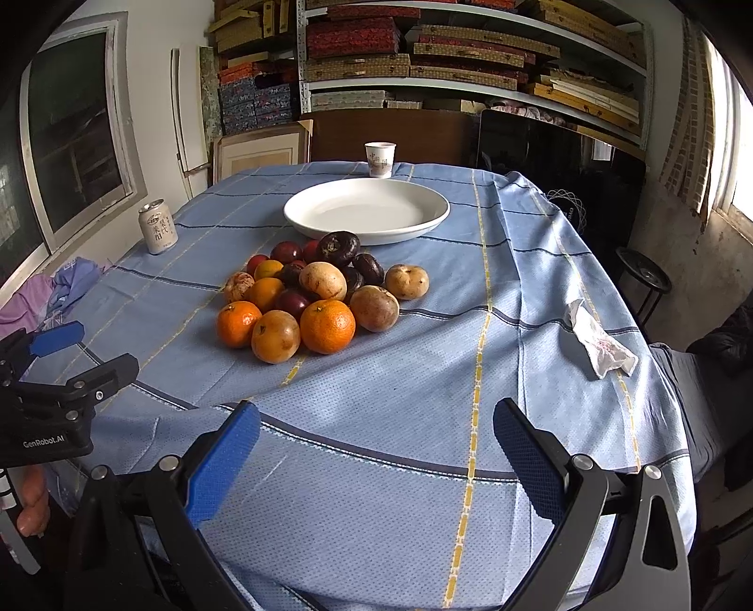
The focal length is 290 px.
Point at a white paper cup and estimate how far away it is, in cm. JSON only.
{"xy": [380, 153], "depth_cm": 58.5}
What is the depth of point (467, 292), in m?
0.31
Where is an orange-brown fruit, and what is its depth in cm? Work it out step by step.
Location: (328, 323)
Opposite edges: (300, 329), (355, 323)
Size in pixels = sqrt((355 - 300)**2 + (329 - 323)**2) = 55 px
True size ~ 4.5 cm
Distance from the camera = focal length * true size / size in pixels = 290 * 4.5 / 55 = 23.7 cm
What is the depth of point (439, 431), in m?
0.19
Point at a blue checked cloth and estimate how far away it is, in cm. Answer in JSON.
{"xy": [377, 490], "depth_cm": 15.4}
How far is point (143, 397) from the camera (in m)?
0.18
